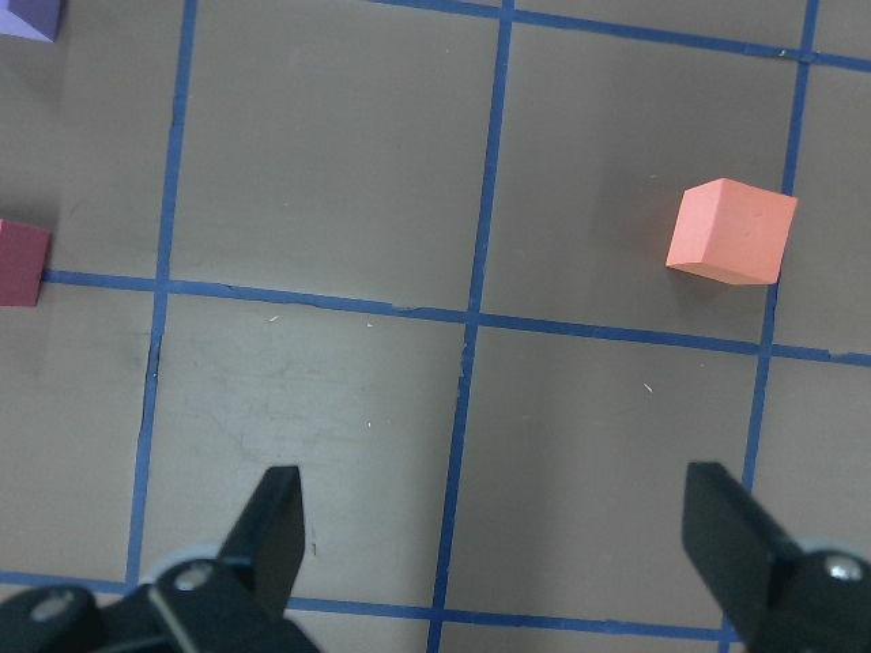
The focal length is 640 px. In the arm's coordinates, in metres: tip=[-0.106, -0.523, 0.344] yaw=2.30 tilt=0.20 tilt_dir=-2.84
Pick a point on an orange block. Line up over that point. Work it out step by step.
Orange block: at (730, 231)
Where the gripper would land: (436, 365)
Error right in the image ≈ 0.206 m
Error up in the image ≈ 0.094 m
Image right, in the arm's axes = (cos(yaw), sin(yaw)) = (cos(2.30), sin(2.30)) = (-0.666, 0.746)
Image up, in the arm's axes = (-sin(yaw), cos(yaw)) = (-0.746, -0.666)
Move = error right × image right + error up × image up = 0.206 × (-0.666, 0.746) + 0.094 × (-0.746, -0.666) = (-0.207, 0.091) m
Goal = tip + move = (-0.106, -0.523) + (-0.207, 0.091) = (-0.313, -0.432) m
Length of the move = √((-0.207)² + 0.091²) = 0.226 m
Already lined up (within 0.02 m)? 0.226 ≥ 0.02, so no
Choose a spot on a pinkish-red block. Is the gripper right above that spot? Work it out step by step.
Pinkish-red block: at (18, 263)
Where the gripper would land: (436, 365)
Error right in the image ≈ -0.296 m
Error up in the image ≈ 0.081 m
Image right, in the arm's axes = (cos(yaw), sin(yaw)) = (cos(2.30), sin(2.30)) = (-0.666, 0.746)
Image up, in the arm's axes = (-sin(yaw), cos(yaw)) = (-0.746, -0.666)
Move = error right × image right + error up × image up = -0.296 × (-0.666, 0.746) + 0.081 × (-0.746, -0.666) = (0.137, -0.275) m
Goal = tip + move = (-0.106, -0.523) + (0.137, -0.275) = (0.031, -0.798) m
Length of the move = √(0.137² + (-0.275)²) = 0.307 m
Lined up (within 0.02 m)? 0.307 ≥ 0.02, so no
